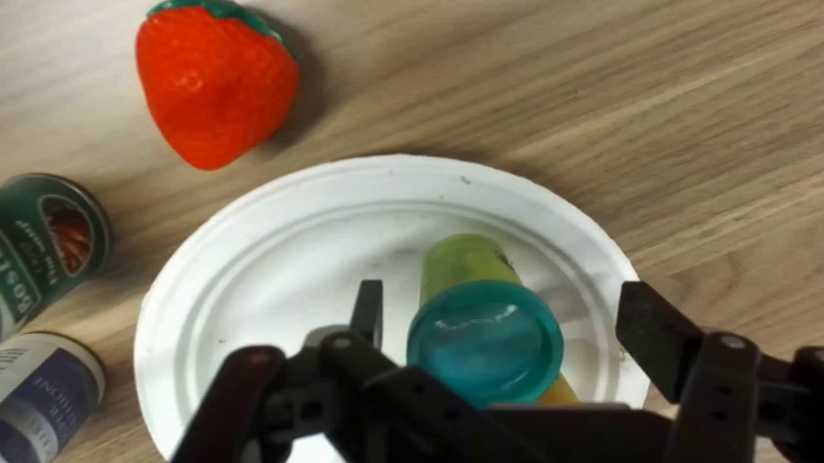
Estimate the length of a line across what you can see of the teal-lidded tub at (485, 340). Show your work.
Actual size: about 4.4 cm
Edge pixels: (411, 325), (554, 316)
Size in the image = sqrt((554 - 411)^2 + (325 - 316)^2) = 143 px
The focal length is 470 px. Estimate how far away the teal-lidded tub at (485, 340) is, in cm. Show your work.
Depth = focal length * actual size / size in the image = 470 * 4.4 / 143 = 14.5 cm
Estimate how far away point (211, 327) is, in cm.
19.8
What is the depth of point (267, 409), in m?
0.097
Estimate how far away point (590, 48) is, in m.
0.170
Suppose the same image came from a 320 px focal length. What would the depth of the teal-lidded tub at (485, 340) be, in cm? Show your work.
Depth = focal length * actual size / size in the image = 320 * 4.4 / 143 = 9.8 cm
